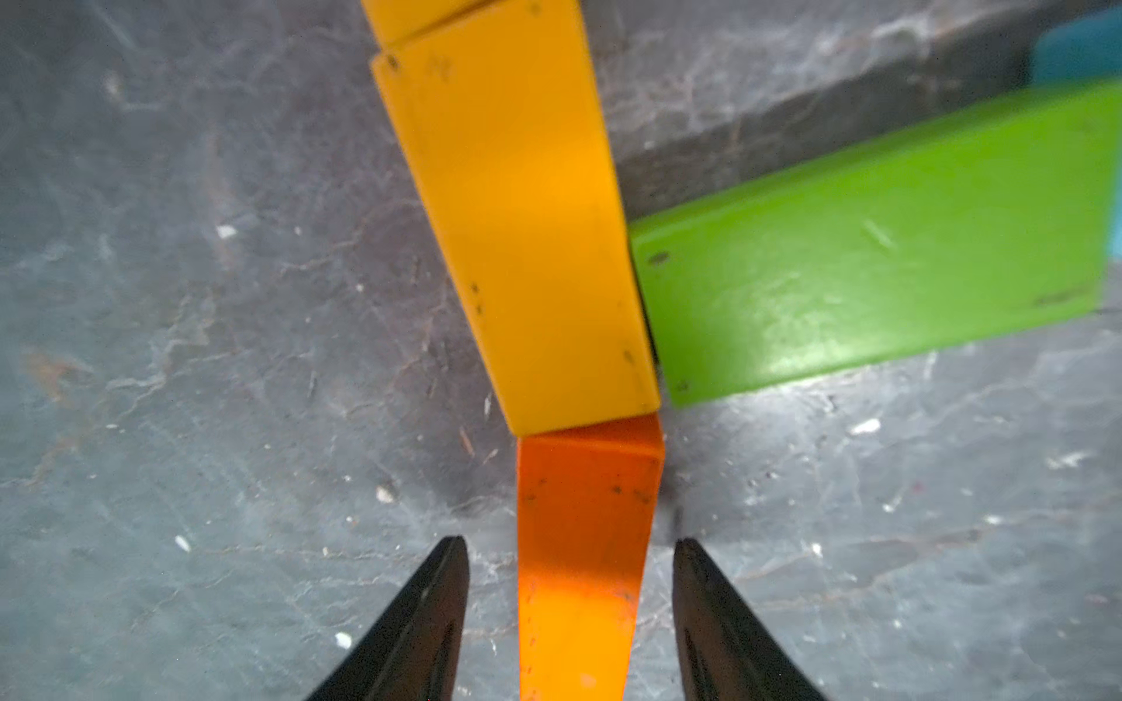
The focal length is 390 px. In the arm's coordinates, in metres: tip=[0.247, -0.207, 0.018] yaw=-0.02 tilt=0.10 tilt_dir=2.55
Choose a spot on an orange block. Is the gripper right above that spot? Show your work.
Orange block: at (583, 547)
Spot straight below the gripper: (566, 561)
Gap right in the picture ≈ 0.005 m
Gap up in the picture ≈ 0.014 m
Picture right, in the arm's axes = (cos(yaw), sin(yaw)) = (cos(-0.02), sin(-0.02)) = (1.000, -0.020)
Picture up, in the arm's axes = (-sin(yaw), cos(yaw)) = (0.020, 1.000)
Move = gap right × picture right + gap up × picture up = 0.005 × (1.000, -0.020) + 0.014 × (0.020, 1.000) = (0.005, 0.014) m
New position = tip + move = (0.247, -0.207) + (0.005, 0.014) = (0.252, -0.193) m
Length of the move = √(0.005² + 0.014²) = 0.015 m
Lined up (within 0.02 m)? 0.015 < 0.02, so yes
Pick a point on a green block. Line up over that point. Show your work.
Green block: at (880, 243)
Spot straight below the gripper: (566, 561)
Gap right in the picture ≈ 0.046 m
Gap up in the picture ≈ 0.074 m
Picture right, in the arm's axes = (cos(yaw), sin(yaw)) = (cos(-0.02), sin(-0.02)) = (1.000, -0.020)
Picture up, in the arm's axes = (-sin(yaw), cos(yaw)) = (0.020, 1.000)
Move = gap right × picture right + gap up × picture up = 0.046 × (1.000, -0.020) + 0.074 × (0.020, 1.000) = (0.047, 0.073) m
New position = tip + move = (0.247, -0.207) + (0.047, 0.073) = (0.294, -0.134) m
Length of the move = √(0.047² + 0.073²) = 0.087 m
Already lined up (within 0.02 m)? 0.087 ≥ 0.02, so no
